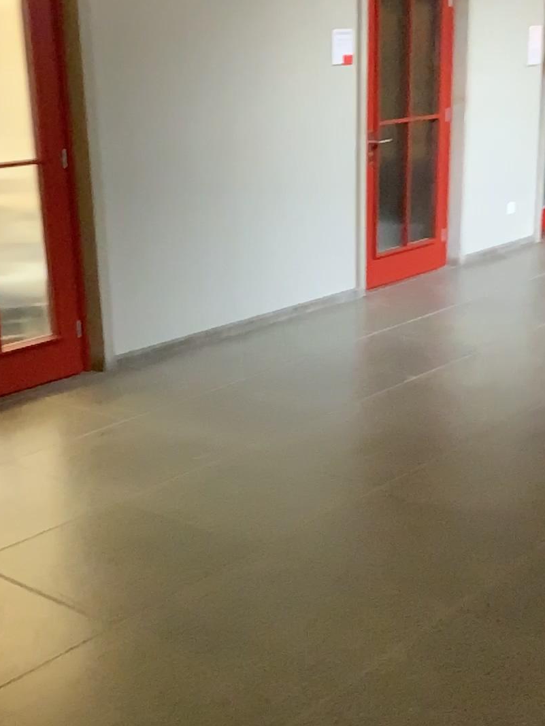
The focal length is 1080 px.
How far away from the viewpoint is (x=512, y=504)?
12.7 ft

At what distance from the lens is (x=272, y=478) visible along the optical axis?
4.14 meters

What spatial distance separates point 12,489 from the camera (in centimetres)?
409

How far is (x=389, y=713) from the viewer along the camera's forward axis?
2615 mm

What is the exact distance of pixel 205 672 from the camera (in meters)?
2.81

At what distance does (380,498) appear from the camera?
12.9 ft

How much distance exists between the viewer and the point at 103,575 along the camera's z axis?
3.37 metres

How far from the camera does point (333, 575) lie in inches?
132
